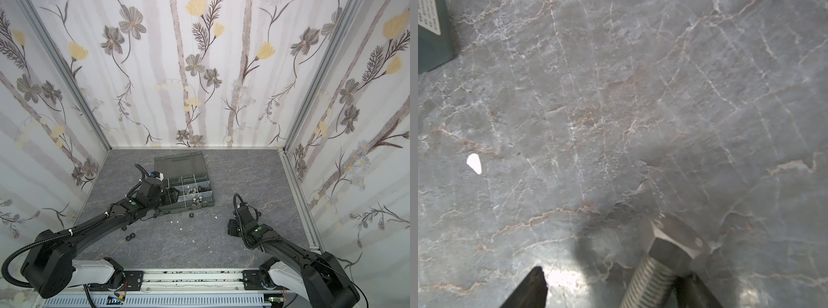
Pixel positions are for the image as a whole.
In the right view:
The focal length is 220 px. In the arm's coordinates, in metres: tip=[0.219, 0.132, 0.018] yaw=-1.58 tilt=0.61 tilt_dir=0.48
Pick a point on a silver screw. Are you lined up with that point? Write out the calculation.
Silver screw: at (648, 291)
Spot straight below the gripper: (614, 267)
Offset right in the image ≈ 0.018 m
Offset up in the image ≈ -0.001 m
Image right, in the arm's axes = (cos(yaw), sin(yaw)) = (cos(-1.58), sin(-1.58)) = (-0.009, -1.000)
Image up, in the arm's axes = (-sin(yaw), cos(yaw)) = (1.000, -0.009)
Move = offset right × image right + offset up × image up = 0.018 × (-0.009, -1.000) + (-0.001) × (1.000, -0.009) = (-0.001, -0.018) m
New position = tip + move = (0.219, 0.132) + (-0.001, -0.018) = (0.218, 0.114) m
Length of the move = √((-0.001)² + (-0.018)²) = 0.018 m
Lined up (within 0.02 m)? 0.018 < 0.02, so yes
